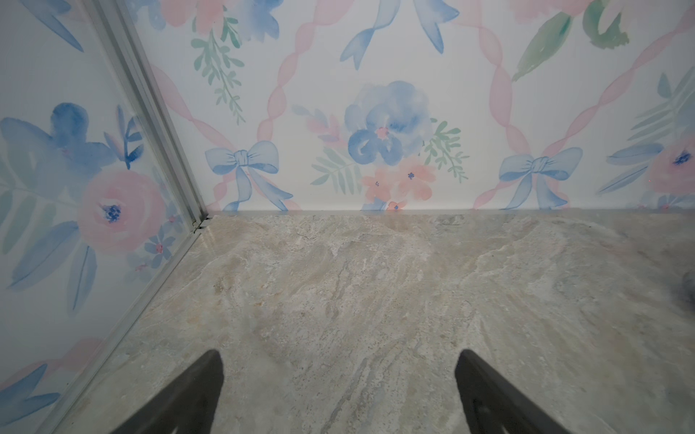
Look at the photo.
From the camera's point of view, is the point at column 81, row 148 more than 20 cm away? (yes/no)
Yes.
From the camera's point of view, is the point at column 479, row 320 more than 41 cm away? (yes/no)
No.
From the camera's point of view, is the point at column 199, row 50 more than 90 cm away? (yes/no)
No.
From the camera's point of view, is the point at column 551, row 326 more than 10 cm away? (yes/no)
Yes.
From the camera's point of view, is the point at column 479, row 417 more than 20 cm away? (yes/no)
No.
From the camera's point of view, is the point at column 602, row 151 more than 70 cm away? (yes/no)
No.
